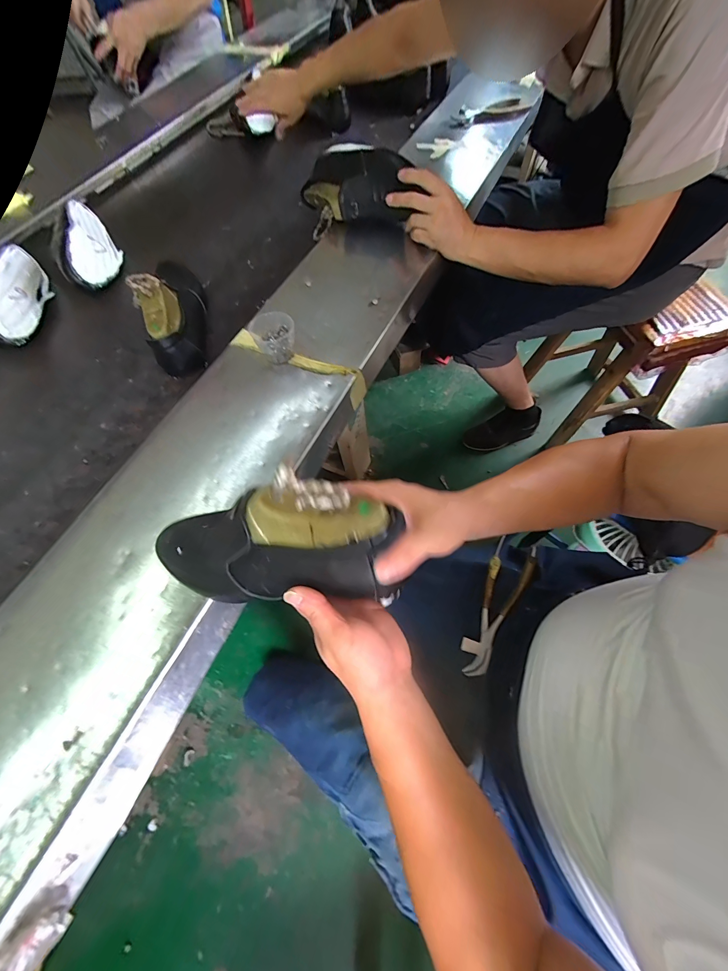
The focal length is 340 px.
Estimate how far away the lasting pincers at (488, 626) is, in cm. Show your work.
Edges: (530, 548), (487, 669)
Actual span ≈ 18.0 cm
Span in the image = √((530 − 487)² + (669 − 548)²) = 128 px
Distance = focal length × actual span ÷ span in the image = 340 × 18.0 ÷ 128 = 47.8 cm
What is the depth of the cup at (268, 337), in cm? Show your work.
Edges: (274, 311), (274, 363)
Actual span ≈ 7.9 cm
Span in the image = 363 − 311 = 52 px
Distance = focal length × actual span ÷ span in the image = 340 × 7.9 ÷ 52 = 51.7 cm
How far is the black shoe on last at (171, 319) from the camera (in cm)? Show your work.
Edges: (158, 264), (197, 372)
Actual span ≈ 19.3 cm
Span in the image = √((197 − 158)² + (372 − 264)²) = 115 px
Distance = focal length × actual span ÷ span in the image = 340 × 19.3 ÷ 115 = 57.1 cm
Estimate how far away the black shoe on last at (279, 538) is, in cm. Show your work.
Edges: (158, 536), (396, 538)
Actual span ≈ 22.2 cm
Span in the image = √((396 − 158)² + (538 − 536)²) = 238 px
Distance = focal length × actual span ÷ span in the image = 340 × 22.2 ÷ 238 = 31.7 cm
